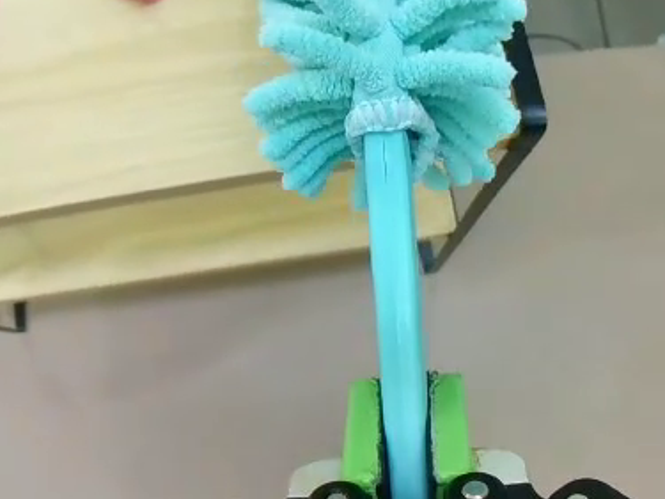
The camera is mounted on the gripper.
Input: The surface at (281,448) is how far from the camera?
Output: ~554 mm
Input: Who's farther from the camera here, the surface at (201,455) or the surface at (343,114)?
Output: the surface at (201,455)
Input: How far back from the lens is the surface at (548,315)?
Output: ~571 mm
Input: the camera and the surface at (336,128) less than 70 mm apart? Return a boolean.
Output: false
